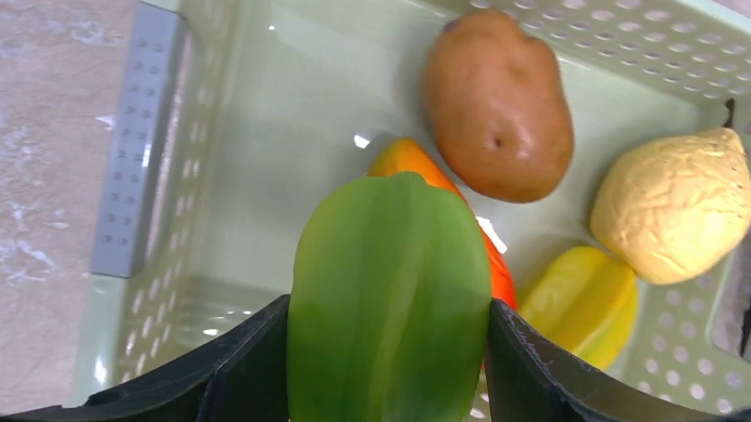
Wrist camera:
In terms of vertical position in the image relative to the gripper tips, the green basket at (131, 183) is further up.
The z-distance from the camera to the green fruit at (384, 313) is 10.9 centimetres.
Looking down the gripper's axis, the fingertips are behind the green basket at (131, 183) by 2.0 centimetres.
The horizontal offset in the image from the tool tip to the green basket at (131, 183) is 7.7 centimetres left.
